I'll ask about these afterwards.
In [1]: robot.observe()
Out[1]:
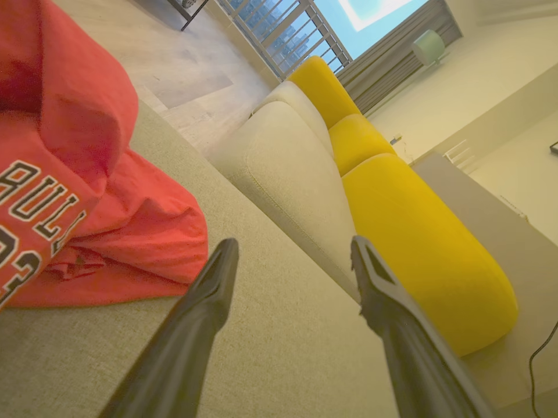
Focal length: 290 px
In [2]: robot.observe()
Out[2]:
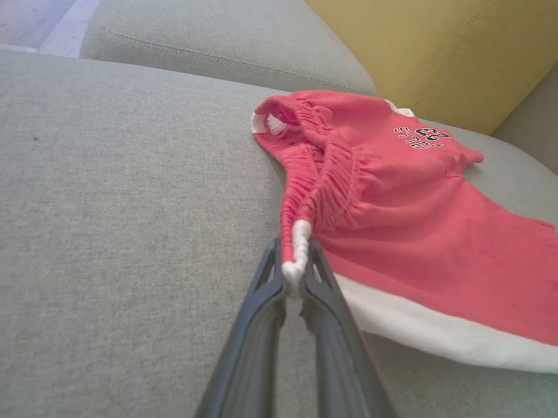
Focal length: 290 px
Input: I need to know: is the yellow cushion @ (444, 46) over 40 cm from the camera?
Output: yes
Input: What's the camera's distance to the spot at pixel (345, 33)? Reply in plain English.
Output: Estimated at 72.2 cm.
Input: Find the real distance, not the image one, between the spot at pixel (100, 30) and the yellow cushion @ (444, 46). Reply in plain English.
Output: Straight line: 59.3 cm.
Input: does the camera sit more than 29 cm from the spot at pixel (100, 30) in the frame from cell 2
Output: yes
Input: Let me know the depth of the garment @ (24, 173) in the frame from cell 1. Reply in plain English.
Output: 12.8 cm, roughly.
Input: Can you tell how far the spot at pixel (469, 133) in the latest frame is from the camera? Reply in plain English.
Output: 47.1 cm, roughly.
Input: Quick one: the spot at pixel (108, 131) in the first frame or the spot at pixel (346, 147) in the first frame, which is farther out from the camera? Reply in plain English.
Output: The spot at pixel (346, 147) in the first frame, it's more distant.
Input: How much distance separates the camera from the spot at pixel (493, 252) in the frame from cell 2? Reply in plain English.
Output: Its depth is about 22.5 cm.
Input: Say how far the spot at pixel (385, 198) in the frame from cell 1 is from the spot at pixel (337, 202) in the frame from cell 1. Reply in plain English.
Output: 21.9 cm
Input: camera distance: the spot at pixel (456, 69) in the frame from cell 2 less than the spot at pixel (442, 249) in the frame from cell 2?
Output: no
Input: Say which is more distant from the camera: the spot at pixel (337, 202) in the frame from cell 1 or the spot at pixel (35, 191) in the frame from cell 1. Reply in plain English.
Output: The spot at pixel (337, 202) in the frame from cell 1, it's more distant.
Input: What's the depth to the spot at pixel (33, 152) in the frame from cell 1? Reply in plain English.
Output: Around 13.2 cm.
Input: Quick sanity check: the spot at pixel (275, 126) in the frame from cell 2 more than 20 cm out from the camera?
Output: yes
